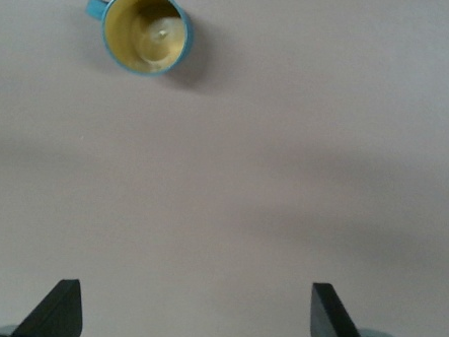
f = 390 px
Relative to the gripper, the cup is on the left.
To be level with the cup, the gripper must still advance 12.6 in.
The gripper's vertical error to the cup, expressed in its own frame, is 6.2 in up.
